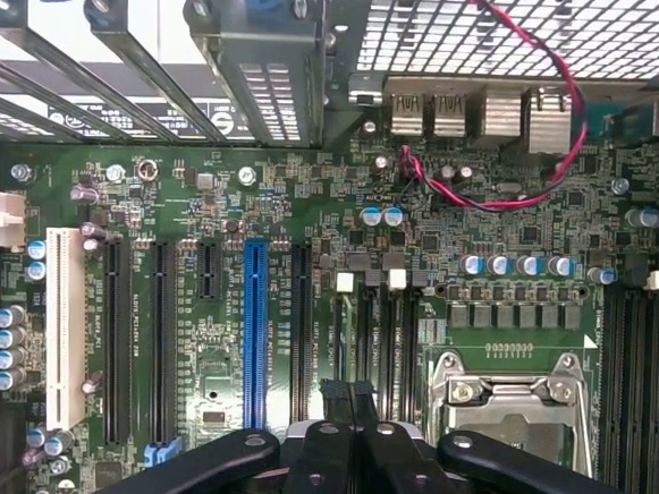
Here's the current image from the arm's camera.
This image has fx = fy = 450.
1. what depth is the motherboard at x=194, y=204 at
Options: 20.1 centimeters | 43.6 centimeters | 94.6 centimeters
20.1 centimeters
2. Next, the distance between the spot at x=456, y=237 and the silver processor socket at x=512, y=390.
Options: 4.8 centimeters | 3.1 centimeters | 11.3 centimeters | 7.4 centimeters
7.4 centimeters
3. For this image, determine the depth of the silver processor socket at x=512, y=390.
Options: 148.2 centimeters | 38.9 centimeters | 20.0 centimeters | 76.0 centimeters
20.0 centimeters
4. what depth is the spot at x=420, y=71 at
Options: 16.5 centimeters | 33.6 centimeters
16.5 centimeters
5. Would the spot at x=456, y=237 be more than 30 centimeters from the camera in this shot?
Options: Yes | No
No
6. How far away from the viewer does the spot at x=237, y=138 sit?
Options: 36.6 centimeters | 18.9 centimeters
18.9 centimeters
7. In terms of distance to the camera, which is greater: the spot at x=335, y=139 or the spot at x=153, y=17?
Options: the spot at x=335, y=139 | the spot at x=153, y=17
the spot at x=335, y=139
8. Taking 30 centimeters as the threshold, is the spot at x=438, y=380 beyond it from the camera?
Options: Yes | No
No
